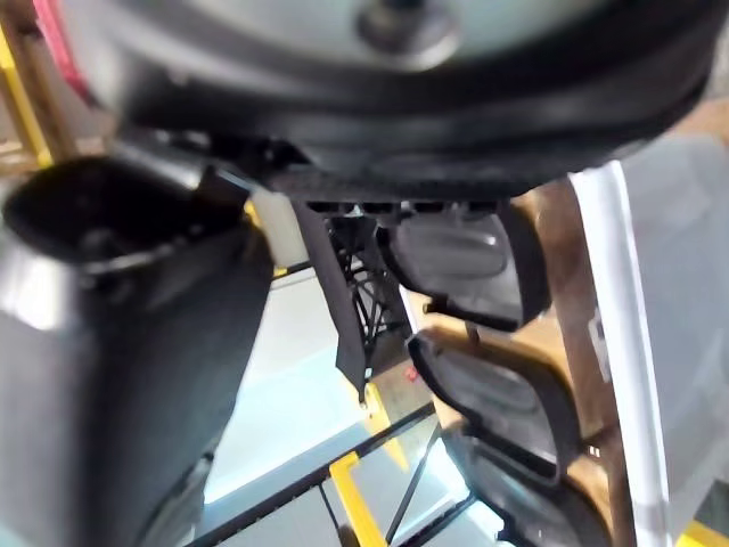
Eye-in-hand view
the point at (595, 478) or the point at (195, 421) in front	The point at (195, 421)
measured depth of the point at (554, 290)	340 millimetres
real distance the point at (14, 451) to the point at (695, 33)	103 millimetres
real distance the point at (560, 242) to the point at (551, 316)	82 millimetres
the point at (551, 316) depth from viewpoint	358 millimetres
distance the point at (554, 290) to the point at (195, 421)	349 millimetres
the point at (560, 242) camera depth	322 millimetres
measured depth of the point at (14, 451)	44 millimetres
